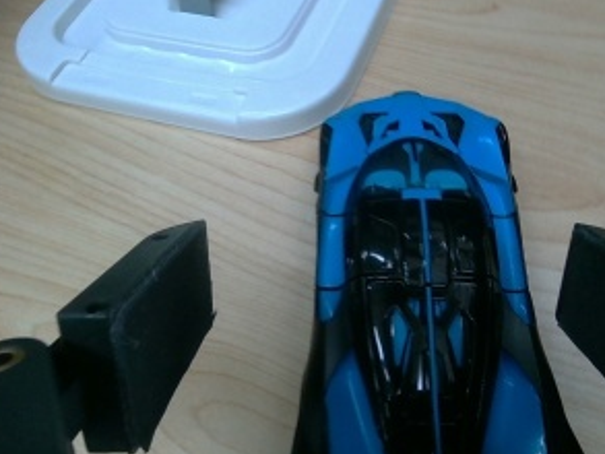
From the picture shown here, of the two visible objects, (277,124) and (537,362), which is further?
(277,124)

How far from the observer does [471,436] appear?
0.103 meters

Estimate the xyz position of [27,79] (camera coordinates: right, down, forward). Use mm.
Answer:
(-133, -72, 229)

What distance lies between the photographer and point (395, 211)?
134 millimetres

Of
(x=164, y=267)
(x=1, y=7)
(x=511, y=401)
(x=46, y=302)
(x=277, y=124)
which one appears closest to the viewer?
(x=164, y=267)

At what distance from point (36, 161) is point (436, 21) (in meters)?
0.197

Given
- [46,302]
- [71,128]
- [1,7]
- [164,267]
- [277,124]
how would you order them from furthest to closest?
[1,7] > [71,128] > [277,124] > [46,302] > [164,267]

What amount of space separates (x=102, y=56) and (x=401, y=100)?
14.7 cm

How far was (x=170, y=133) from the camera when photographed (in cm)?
20.1

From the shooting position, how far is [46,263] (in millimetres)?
175

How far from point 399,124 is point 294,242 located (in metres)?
0.057

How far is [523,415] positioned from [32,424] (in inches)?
3.92

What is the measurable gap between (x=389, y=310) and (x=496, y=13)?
17.9 cm

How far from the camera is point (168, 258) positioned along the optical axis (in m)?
0.075

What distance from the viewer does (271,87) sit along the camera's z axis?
0.191m

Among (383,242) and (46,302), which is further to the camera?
(46,302)

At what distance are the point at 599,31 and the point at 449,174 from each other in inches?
5.46

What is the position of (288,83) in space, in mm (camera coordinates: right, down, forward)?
(-6, -61, 192)

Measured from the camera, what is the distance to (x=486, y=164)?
0.467 ft

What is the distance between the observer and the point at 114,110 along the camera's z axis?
0.689ft

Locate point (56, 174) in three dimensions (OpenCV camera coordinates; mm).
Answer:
(-102, -22, 197)

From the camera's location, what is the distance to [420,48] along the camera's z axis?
21.0 cm

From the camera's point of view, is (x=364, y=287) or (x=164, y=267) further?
(x=364, y=287)
